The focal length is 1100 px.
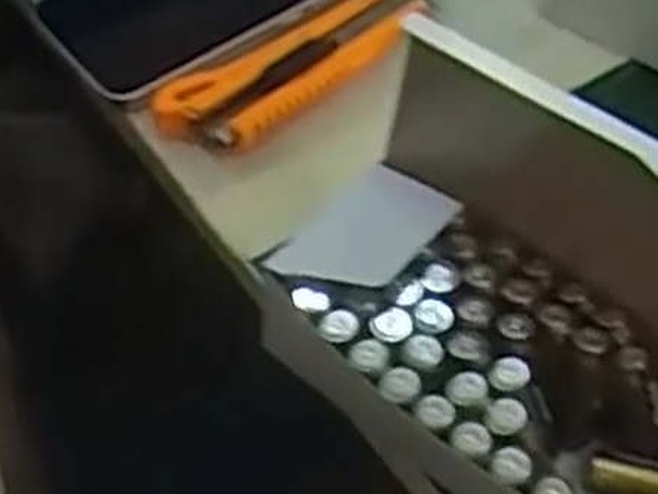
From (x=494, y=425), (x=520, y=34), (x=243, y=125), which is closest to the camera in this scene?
(x=494, y=425)

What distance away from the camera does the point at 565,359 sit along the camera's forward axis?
352 mm

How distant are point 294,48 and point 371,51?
3.2 centimetres

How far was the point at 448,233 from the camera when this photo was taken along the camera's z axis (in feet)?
1.19

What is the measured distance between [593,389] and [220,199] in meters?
0.17

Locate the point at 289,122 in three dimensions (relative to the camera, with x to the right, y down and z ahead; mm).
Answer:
(-16, -52, 461)

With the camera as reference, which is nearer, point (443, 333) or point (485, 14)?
point (443, 333)

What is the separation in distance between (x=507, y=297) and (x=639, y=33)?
0.583 ft

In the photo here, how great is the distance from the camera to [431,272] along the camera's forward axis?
1.180ft

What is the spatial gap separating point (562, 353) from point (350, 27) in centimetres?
18.2

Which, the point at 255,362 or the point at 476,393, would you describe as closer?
the point at 476,393

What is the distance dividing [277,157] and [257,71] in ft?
0.13

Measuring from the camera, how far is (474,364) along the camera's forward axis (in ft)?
1.13

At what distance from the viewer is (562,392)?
355 mm

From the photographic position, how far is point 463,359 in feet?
1.12

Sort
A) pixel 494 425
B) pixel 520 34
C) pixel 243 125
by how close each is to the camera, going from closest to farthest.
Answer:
1. pixel 494 425
2. pixel 243 125
3. pixel 520 34

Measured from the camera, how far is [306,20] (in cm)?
46.3

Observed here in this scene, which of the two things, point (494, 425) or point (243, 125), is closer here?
point (494, 425)

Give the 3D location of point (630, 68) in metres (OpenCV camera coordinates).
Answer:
(0.130, -0.077, 0.480)

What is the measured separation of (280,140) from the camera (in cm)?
45.4

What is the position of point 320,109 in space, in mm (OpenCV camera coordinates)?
(-3, -58, 461)

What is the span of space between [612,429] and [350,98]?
0.561 ft

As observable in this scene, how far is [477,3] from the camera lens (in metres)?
0.51
